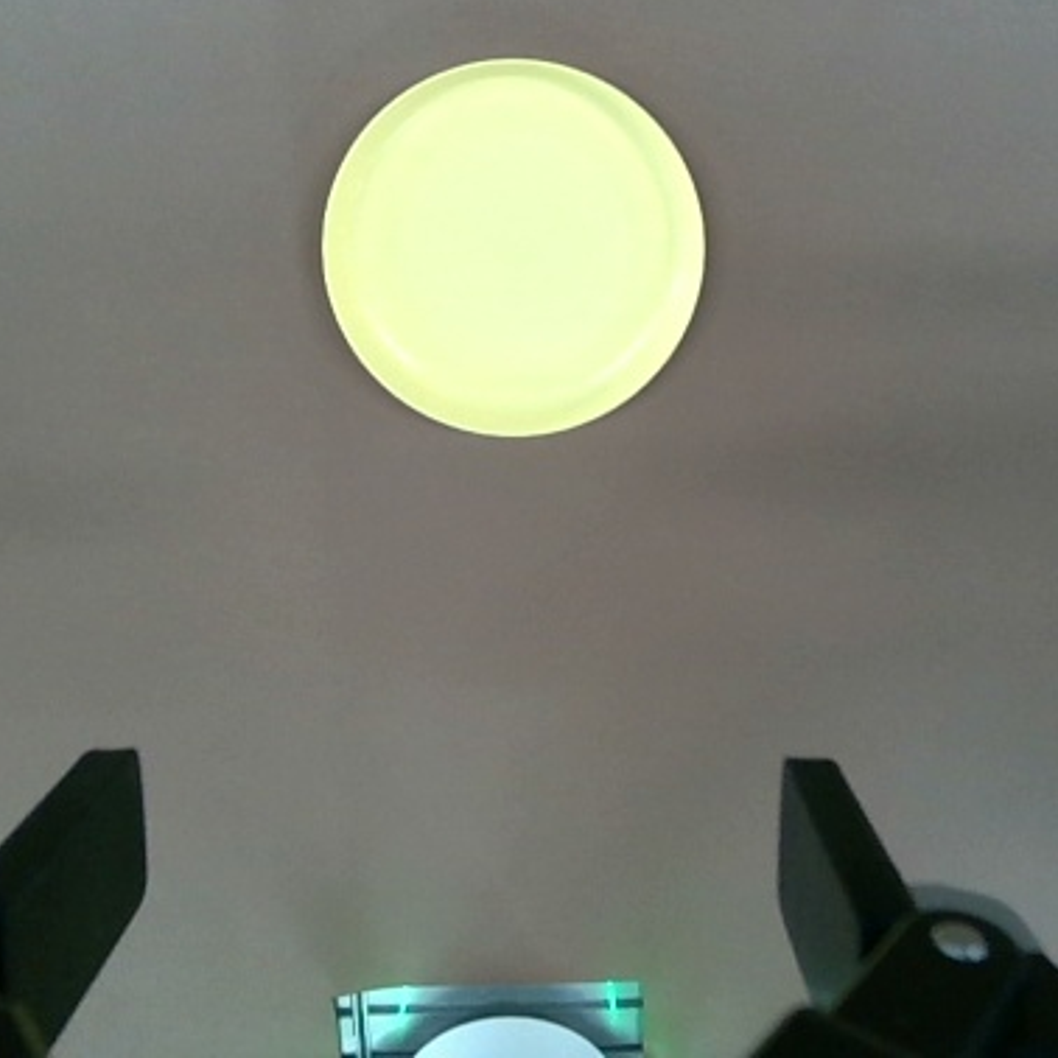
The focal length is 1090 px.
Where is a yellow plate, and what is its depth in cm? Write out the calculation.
Position in the image: (516, 230)
Edge pixels: (323, 247), (703, 247)
Span in pixels = 703 - 323 = 380 px
Physical span ~ 18.7 cm
Distance from the camera = focal length * physical span / span in pixels = 1090 * 18.7 / 380 = 53.6 cm
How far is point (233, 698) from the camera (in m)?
0.612
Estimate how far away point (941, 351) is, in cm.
56.4
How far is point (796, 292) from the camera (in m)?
0.553
